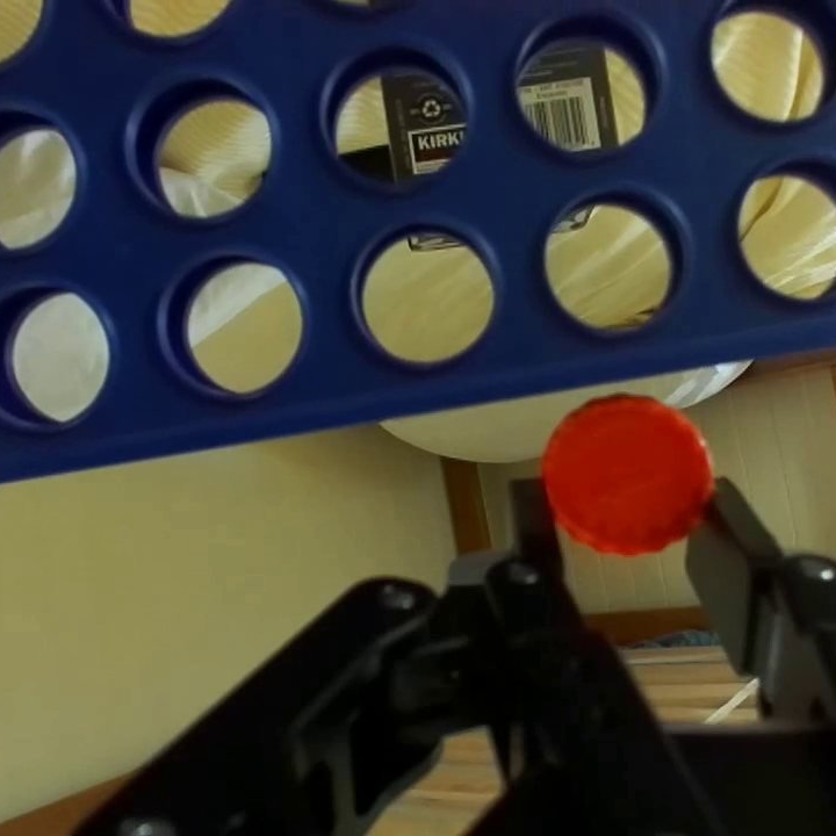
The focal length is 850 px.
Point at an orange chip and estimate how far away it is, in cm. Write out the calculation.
Pixel: (625, 466)
Opposite edges: (550, 499), (706, 450)
Span in pixels = √((706 - 550)² + (499 - 450)²) = 164 px
True span ≈ 2.9 cm
Depth = focal length · true span / span in pixels = 850 · 2.9 / 164 = 15.0 cm
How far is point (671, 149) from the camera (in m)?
0.15
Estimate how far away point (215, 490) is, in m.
1.62
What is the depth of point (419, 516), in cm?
206.7
